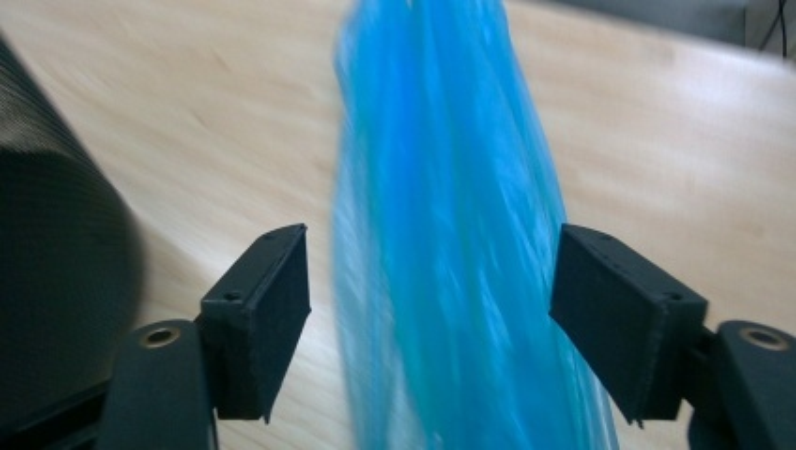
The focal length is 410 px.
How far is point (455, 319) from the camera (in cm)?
18.5
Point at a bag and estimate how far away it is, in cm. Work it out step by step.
Position in the image: (451, 261)
Opposite edges: (333, 251), (564, 211)
Size in the image = sqrt((564 - 333)**2 + (251 - 211)**2) = 234 px
True size ~ 12.4 cm
Distance = focal length * true size / size in the image = 410 * 12.4 / 234 = 21.7 cm
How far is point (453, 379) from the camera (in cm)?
17.1
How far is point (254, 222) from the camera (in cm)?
21.1
